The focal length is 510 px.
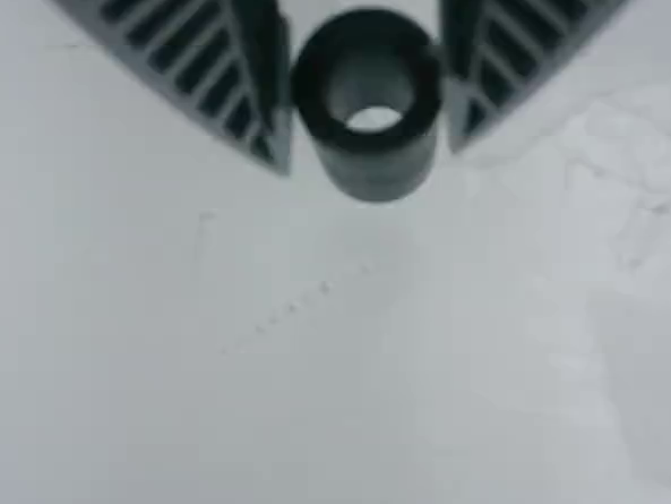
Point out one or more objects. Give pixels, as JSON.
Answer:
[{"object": "black sleeve", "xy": [366, 99]}]

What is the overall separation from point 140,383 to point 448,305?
126 mm

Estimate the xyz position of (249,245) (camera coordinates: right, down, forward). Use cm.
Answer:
(-3.4, -0.3, 20.3)

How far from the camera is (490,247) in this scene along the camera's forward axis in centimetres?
19.0

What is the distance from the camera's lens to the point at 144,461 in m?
0.20

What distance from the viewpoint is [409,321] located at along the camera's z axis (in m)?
0.19

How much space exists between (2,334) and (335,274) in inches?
5.68

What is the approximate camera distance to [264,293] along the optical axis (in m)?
0.20

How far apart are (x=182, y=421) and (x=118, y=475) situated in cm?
3.5

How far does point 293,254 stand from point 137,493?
114 millimetres

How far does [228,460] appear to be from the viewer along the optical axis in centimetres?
20.1

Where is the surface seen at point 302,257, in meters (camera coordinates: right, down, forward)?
(-0.013, 0.002, 0.200)

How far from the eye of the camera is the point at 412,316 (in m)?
0.19

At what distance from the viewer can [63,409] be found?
211 mm

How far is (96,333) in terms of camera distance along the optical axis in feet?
0.69
